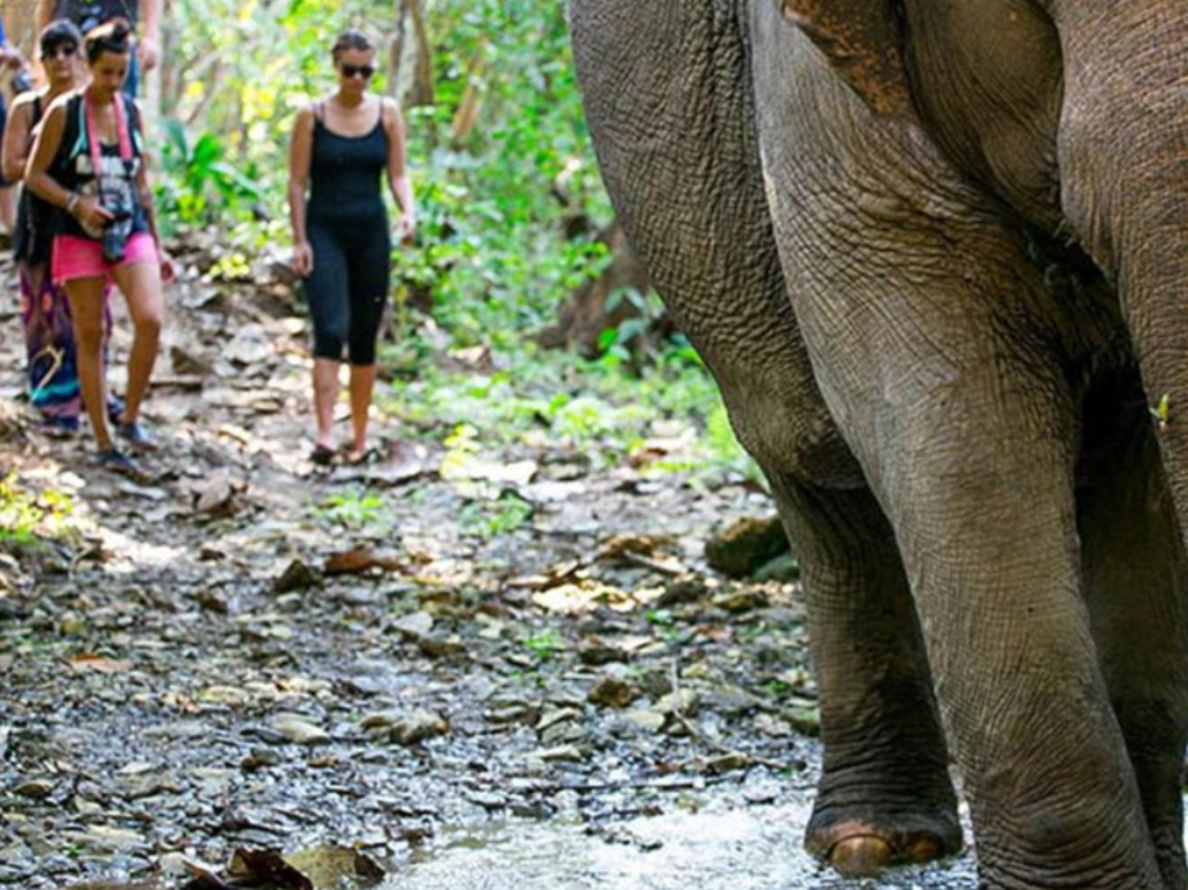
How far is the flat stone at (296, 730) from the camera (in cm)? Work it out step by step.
Opposite edges: (269, 721), (331, 739)
Physical span ≈ 17.4 cm
Span in the image = sqrt((331 - 269)^2 + (739 - 721)^2) = 65 px
Focal length ≈ 2570 px
Distance from the camera = focal length * physical span / span in the image = 2570 * 17.4 / 65 = 688.0 cm
